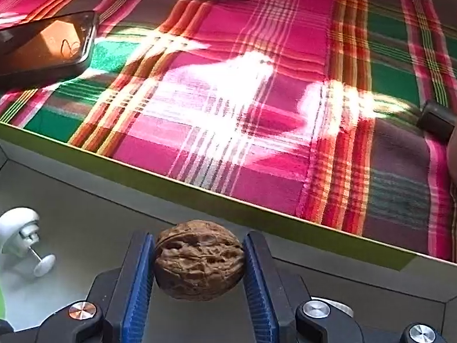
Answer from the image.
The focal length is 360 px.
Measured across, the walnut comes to twenty-eight millimetres.
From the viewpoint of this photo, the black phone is two hundred thirty-one millimetres away.
